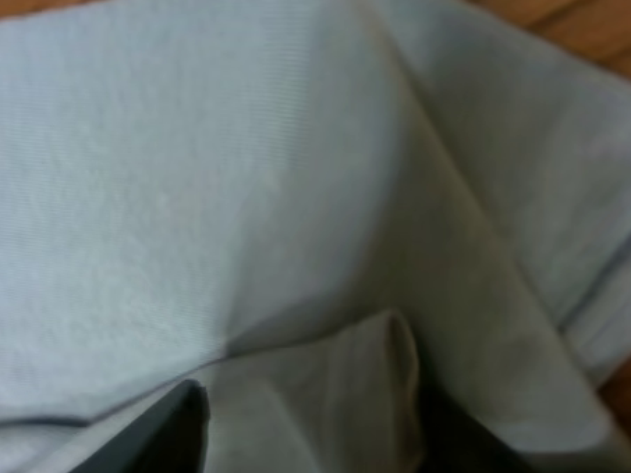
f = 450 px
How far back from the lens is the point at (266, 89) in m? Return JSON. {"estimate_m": 0.092}
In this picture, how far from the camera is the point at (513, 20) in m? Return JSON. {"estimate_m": 0.082}
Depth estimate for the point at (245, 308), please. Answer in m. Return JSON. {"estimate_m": 0.105}
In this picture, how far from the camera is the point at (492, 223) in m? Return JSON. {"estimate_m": 0.089}
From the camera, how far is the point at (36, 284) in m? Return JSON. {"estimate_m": 0.114}
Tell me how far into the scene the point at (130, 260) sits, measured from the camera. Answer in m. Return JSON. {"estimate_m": 0.108}
